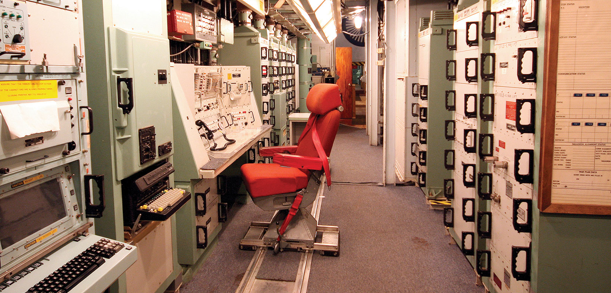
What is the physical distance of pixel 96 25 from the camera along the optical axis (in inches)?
81.6

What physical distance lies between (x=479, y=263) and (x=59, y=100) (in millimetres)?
2643

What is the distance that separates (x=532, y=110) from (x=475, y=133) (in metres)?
0.90

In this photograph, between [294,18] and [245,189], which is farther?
[294,18]

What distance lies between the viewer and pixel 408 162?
18.8 feet

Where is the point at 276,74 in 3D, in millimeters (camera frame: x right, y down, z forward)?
(-470, -1178, 7011)

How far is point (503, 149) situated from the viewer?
2473mm

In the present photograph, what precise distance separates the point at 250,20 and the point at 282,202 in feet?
10.4

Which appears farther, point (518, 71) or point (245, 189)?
point (245, 189)

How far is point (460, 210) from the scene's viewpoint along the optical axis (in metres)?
3.45

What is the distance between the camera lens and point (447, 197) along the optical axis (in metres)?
3.63

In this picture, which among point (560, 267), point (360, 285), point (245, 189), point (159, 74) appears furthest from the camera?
point (245, 189)

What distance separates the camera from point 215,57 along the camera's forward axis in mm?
4964

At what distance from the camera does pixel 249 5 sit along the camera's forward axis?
15.8ft

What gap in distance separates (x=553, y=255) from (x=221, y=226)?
2731mm

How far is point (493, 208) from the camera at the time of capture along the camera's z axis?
2715 millimetres

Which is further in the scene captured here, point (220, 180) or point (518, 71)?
point (220, 180)

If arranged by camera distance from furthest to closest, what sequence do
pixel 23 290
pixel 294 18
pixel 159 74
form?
pixel 294 18
pixel 159 74
pixel 23 290

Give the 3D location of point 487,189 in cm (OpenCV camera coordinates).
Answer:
(117, 27, 276)

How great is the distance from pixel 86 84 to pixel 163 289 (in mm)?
1413

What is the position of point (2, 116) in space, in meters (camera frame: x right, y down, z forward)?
(-0.98, -0.10, 1.37)

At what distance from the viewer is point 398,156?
593 centimetres

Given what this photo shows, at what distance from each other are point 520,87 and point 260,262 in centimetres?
229
